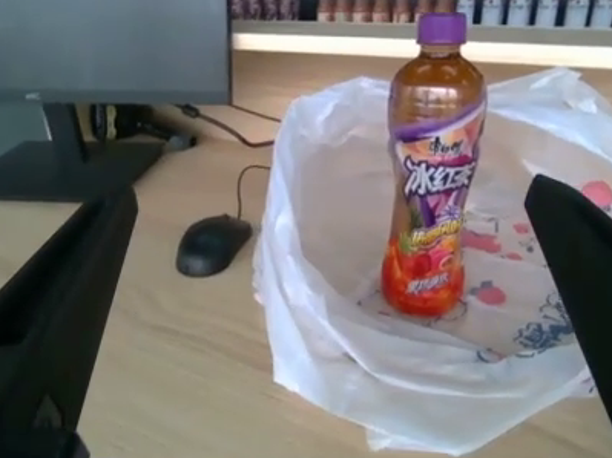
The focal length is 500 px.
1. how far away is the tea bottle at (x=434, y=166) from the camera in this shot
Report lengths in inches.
13.2
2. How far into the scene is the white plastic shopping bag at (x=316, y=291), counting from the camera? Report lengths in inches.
12.8
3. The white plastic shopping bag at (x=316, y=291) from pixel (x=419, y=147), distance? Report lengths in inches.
4.6
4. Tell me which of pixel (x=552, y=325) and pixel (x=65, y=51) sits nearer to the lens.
pixel (x=552, y=325)
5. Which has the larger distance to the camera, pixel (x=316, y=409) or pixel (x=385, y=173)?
pixel (x=385, y=173)
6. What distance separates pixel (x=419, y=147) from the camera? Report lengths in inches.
13.2
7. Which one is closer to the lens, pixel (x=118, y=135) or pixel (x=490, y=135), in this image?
pixel (x=490, y=135)
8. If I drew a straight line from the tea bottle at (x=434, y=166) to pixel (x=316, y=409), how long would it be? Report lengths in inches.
7.0
